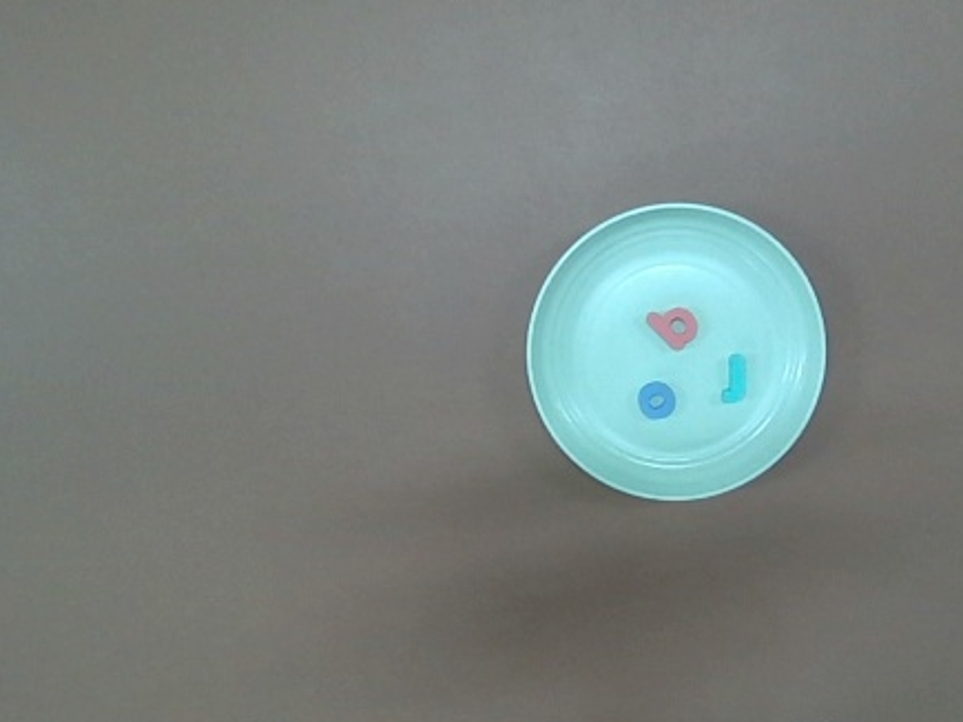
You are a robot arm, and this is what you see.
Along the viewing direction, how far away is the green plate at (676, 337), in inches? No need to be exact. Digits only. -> 23
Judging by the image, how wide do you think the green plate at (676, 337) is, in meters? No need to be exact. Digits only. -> 0.20
